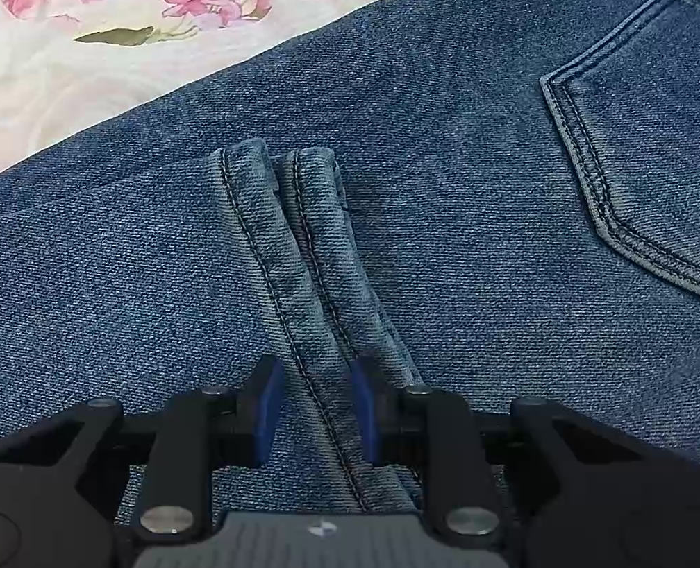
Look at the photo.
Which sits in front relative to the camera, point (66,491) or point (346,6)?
Point (66,491)
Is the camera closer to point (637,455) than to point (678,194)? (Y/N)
Y
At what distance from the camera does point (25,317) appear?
16 cm
